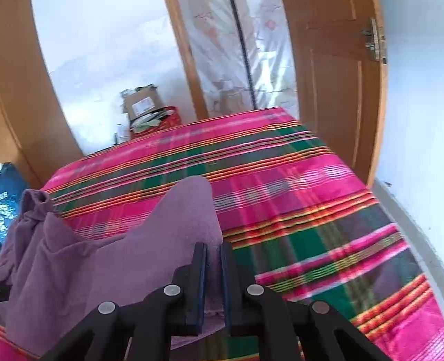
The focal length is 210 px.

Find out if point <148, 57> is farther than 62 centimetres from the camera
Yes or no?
Yes
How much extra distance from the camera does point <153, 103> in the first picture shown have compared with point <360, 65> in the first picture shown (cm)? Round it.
53 centimetres
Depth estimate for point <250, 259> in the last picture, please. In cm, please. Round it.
21 centimetres
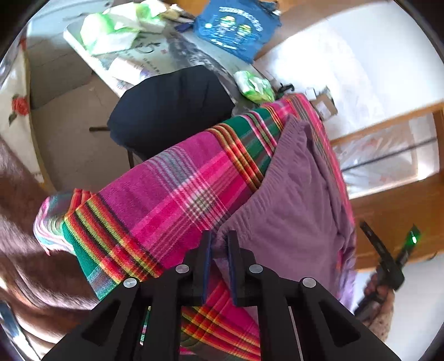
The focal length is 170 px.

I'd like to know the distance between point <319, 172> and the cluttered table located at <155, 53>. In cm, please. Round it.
45 centimetres
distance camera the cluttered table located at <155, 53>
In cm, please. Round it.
27 centimetres
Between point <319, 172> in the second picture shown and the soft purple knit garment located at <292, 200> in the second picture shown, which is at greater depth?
Point <319, 172> in the second picture shown
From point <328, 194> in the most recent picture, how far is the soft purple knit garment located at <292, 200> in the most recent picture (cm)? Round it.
18 centimetres
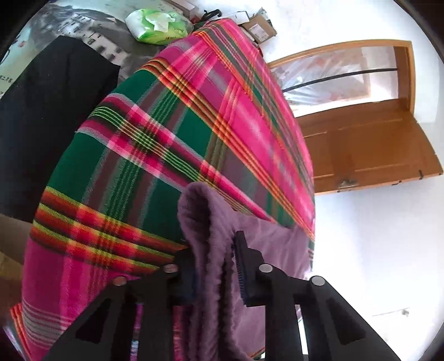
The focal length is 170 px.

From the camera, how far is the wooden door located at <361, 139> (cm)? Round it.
111 centimetres
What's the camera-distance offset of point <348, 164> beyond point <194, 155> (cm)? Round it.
96 centimetres
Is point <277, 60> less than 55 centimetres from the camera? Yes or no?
No
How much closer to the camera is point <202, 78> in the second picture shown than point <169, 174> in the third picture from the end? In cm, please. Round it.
9 centimetres
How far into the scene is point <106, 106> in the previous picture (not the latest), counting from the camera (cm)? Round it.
66 centimetres
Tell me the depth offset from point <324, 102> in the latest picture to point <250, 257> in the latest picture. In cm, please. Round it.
-138 centimetres
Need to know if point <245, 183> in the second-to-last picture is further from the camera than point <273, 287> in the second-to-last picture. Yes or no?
Yes
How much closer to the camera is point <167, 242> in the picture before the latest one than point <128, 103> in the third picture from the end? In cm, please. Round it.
105 centimetres
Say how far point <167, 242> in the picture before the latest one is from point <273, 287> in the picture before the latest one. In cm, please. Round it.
7 centimetres
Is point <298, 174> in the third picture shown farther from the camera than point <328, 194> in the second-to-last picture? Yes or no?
Yes
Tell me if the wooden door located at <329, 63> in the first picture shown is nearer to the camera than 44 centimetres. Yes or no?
No
